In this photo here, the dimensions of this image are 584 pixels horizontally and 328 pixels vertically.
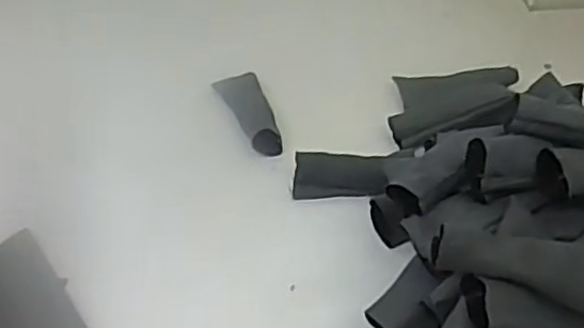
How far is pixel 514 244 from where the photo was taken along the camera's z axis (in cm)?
40.7

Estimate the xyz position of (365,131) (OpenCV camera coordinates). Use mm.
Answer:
(65, -29, 613)

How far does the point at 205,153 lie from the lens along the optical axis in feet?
1.950

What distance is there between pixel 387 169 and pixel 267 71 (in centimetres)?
20.6

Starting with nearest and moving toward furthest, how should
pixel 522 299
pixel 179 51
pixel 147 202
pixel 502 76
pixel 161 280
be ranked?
pixel 522 299 → pixel 161 280 → pixel 147 202 → pixel 502 76 → pixel 179 51

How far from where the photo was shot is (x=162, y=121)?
2.047ft

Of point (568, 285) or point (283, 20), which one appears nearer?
point (568, 285)

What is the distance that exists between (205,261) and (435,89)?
10.85 inches

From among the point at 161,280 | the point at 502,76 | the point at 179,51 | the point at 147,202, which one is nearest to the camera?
the point at 161,280

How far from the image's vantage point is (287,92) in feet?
2.127

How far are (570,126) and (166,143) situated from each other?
12.90 inches

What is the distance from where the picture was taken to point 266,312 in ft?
1.602

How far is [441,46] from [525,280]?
33.7cm

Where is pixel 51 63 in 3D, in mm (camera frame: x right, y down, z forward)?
(-250, -104, 699)

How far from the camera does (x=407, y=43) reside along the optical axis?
0.697 metres

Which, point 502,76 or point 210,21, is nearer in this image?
point 502,76

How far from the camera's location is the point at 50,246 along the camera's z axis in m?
0.514

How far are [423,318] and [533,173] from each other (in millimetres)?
120

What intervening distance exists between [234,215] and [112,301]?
11.9cm

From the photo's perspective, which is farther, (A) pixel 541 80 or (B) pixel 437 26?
(B) pixel 437 26

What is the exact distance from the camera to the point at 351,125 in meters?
0.622

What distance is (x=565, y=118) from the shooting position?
453 millimetres

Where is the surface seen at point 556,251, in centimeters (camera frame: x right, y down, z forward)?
(15.5, 5.1, 41.2)
